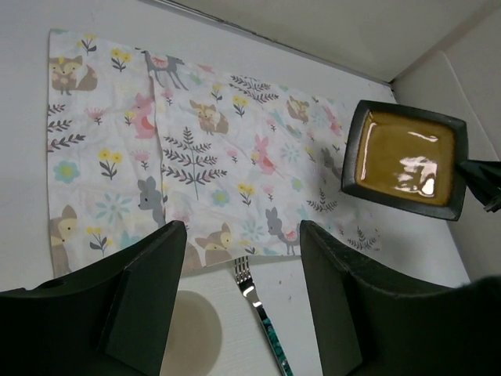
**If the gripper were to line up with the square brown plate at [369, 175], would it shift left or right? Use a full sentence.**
To reach the square brown plate at [369, 175], the hand has to go right.

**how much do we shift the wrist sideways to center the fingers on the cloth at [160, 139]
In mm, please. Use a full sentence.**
To line the gripper up with the cloth at [160, 139], it needs to move 122 millimetres left.

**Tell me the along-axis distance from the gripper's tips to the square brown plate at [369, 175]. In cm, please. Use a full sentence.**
The fingertips would draw even with the square brown plate at [369, 175] after a forward move of 24.6 centimetres.

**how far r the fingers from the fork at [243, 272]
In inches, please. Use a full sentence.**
The fork at [243, 272] lies roughly 11.3 inches from the fingertips.

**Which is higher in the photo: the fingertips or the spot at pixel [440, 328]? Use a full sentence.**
In the photo, the fingertips appear higher than the spot at pixel [440, 328].

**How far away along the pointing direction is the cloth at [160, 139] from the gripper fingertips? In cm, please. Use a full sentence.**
Ignoring sideways offset, the cloth at [160, 139] is ahead of the fingertips along the tool axis by 24.6 centimetres.

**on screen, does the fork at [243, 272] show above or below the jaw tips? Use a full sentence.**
The fork at [243, 272] appears below the jaw tips in the image.

